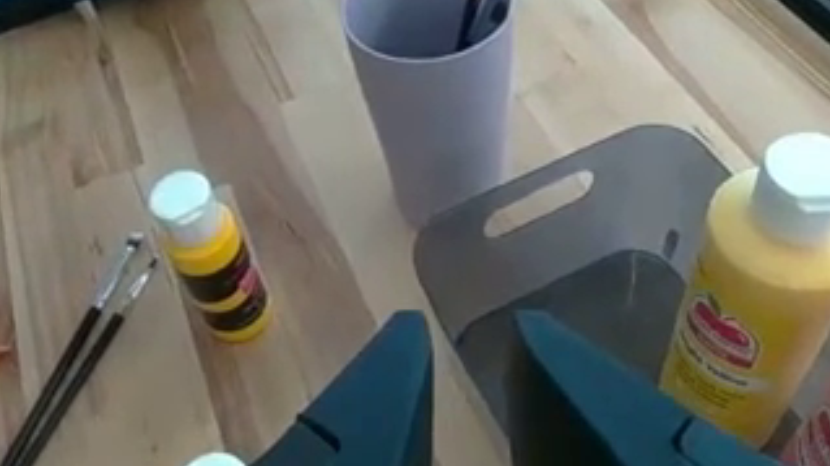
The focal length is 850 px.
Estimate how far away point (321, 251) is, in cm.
44.9
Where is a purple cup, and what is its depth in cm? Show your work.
Position in the image: (438, 89)
Edges: (367, 104), (510, 63)
Size in pixels = sqrt((510 - 367)**2 + (104 - 63)**2) = 149 px
True size ~ 6.5 cm
Depth = focal length * true size / size in pixels = 850 * 6.5 / 149 = 37.1 cm
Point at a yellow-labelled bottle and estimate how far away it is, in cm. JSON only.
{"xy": [789, 233], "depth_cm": 24.7}
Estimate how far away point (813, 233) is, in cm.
24.4
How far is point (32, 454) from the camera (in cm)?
39.1
